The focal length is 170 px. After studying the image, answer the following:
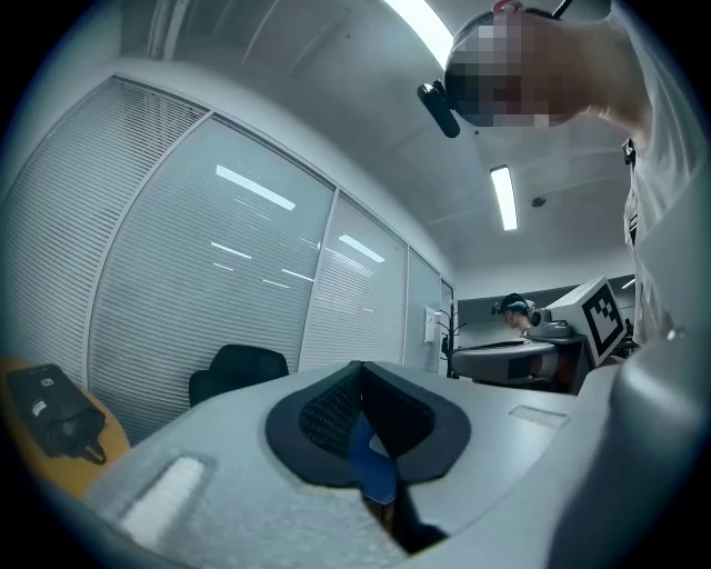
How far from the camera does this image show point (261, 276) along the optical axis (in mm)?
815

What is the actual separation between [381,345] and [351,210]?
1168 mm

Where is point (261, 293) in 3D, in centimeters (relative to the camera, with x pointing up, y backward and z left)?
(-5.5, -80.4, 49.5)

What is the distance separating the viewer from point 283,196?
37.18 inches

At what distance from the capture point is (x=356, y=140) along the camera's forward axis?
1.527 metres

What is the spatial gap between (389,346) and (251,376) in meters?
1.127

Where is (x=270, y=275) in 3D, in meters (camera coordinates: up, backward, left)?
(0.045, -0.848, 0.467)

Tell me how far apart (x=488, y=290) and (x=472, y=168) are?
2165 millimetres

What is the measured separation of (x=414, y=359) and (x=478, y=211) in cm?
244.5

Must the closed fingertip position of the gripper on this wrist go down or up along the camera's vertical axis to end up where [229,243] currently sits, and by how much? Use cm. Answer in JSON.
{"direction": "up", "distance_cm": 25.2}

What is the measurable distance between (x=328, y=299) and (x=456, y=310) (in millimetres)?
2983

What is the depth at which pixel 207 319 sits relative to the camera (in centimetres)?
60.7

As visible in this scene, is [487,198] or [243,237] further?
[487,198]

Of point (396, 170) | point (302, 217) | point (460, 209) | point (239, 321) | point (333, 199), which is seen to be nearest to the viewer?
point (239, 321)

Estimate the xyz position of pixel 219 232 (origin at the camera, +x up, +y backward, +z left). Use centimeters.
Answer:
(25.1, -67.7, 68.1)

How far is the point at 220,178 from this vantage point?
2.208ft

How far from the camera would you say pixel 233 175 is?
0.726 m

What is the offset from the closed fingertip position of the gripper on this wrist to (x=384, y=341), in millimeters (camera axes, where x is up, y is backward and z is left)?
(-454, -1291, -236)

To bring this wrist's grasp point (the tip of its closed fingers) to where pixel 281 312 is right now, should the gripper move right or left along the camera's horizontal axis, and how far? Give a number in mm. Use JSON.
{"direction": "left", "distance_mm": 418}

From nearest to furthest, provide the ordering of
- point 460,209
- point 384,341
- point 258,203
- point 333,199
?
point 258,203, point 333,199, point 384,341, point 460,209

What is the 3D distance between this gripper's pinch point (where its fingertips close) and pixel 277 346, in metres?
0.874

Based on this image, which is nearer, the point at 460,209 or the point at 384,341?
the point at 384,341

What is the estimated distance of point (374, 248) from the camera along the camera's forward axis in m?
1.480

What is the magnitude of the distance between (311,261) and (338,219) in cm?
42.6

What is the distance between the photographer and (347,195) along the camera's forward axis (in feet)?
4.270

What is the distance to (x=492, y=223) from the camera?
2369mm

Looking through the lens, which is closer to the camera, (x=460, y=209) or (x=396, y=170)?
(x=396, y=170)
